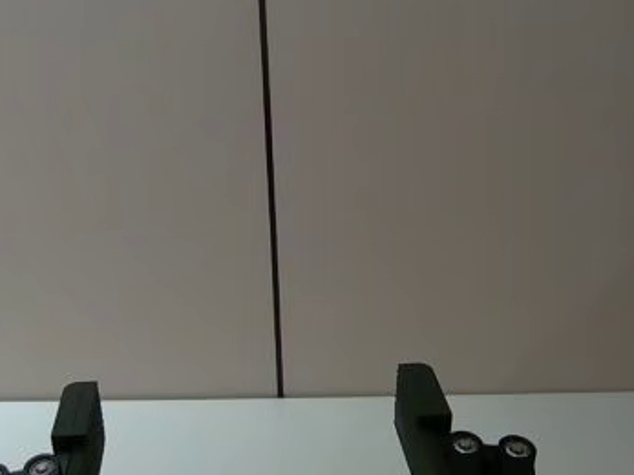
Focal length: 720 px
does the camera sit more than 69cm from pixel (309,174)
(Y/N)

N

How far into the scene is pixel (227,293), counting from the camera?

About 49.8cm from the camera.

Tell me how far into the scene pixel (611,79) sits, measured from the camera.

Depth: 43.5cm.

